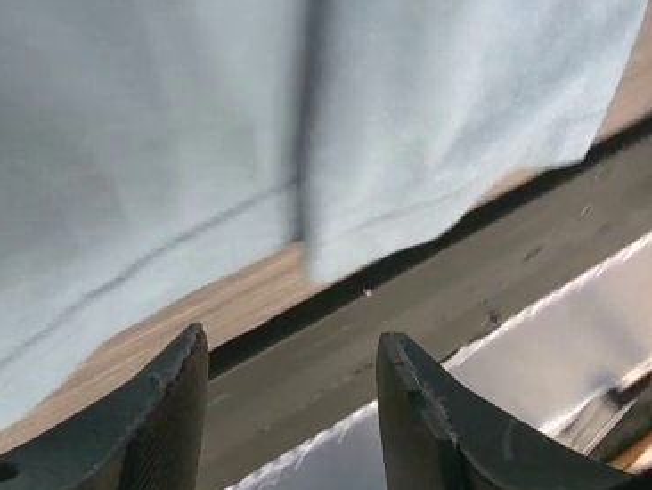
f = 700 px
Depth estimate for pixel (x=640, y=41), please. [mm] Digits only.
242
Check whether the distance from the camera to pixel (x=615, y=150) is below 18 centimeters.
no
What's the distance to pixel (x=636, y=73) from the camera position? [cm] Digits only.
25.9
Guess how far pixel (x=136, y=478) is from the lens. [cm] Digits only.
7.8
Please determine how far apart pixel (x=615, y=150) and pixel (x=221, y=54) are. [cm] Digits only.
21.3
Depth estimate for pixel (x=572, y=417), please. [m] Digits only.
0.754
